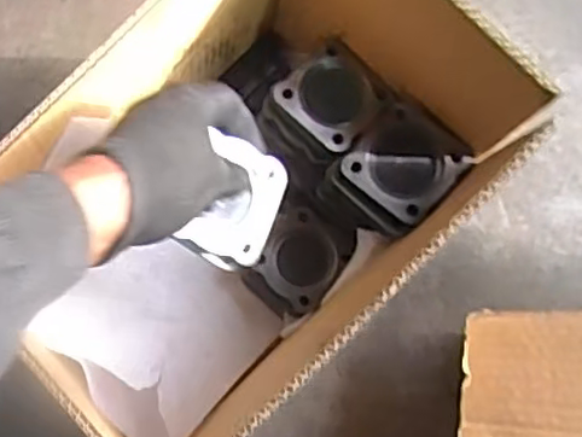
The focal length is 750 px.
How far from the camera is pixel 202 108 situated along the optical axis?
41.9 cm

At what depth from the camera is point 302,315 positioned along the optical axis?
2.050ft

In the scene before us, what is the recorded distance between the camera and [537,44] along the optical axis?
30.32 inches

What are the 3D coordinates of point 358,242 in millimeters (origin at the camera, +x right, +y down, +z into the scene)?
(50, 20, 605)

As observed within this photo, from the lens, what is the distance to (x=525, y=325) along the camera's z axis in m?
0.561

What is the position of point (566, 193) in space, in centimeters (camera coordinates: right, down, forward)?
(24.4, -1.8, 73.9)

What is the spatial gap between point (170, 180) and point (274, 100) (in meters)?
0.220

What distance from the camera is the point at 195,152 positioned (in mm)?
392

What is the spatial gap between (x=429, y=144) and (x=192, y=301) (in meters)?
0.220

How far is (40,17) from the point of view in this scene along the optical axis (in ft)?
2.407

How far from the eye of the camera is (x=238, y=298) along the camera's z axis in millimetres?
660

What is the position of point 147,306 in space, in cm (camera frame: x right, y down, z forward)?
(-11.4, 6.9, 58.2)

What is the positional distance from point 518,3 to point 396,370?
1.199 feet

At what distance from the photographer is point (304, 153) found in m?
0.597

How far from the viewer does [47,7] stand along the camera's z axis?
737 mm
